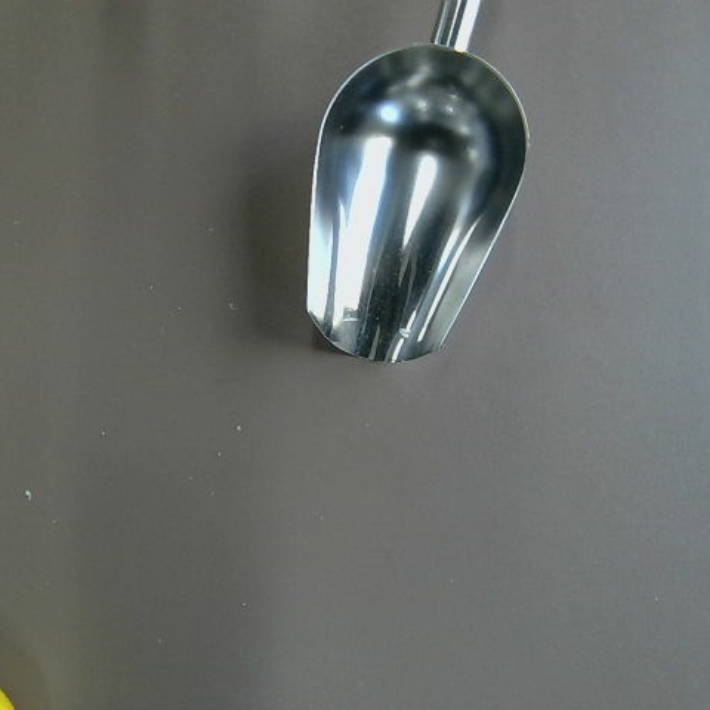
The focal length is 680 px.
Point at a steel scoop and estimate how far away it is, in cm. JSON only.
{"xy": [423, 132], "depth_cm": 33.2}
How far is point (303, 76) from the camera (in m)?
0.364
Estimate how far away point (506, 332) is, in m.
0.342
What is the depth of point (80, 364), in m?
0.354
